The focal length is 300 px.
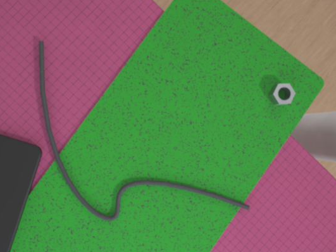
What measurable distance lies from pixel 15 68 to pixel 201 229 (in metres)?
0.31

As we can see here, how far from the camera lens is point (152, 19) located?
1.243 ft

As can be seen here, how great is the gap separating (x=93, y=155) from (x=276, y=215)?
0.25 m

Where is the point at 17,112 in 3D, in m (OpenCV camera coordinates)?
(-0.186, -0.017, 0.351)

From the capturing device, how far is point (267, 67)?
39.9 cm

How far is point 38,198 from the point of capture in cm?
35.1

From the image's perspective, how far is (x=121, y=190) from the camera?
0.36 m

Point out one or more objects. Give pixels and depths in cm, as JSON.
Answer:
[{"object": "nut", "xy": [287, 93], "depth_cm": 39.6}]

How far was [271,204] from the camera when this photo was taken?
1.314ft

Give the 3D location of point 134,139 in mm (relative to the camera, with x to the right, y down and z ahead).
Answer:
(-43, 17, 370)

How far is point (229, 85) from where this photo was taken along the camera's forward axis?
0.39m

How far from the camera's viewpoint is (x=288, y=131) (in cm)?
40.3

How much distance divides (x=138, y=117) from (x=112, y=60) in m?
0.08

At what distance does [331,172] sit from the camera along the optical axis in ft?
4.22
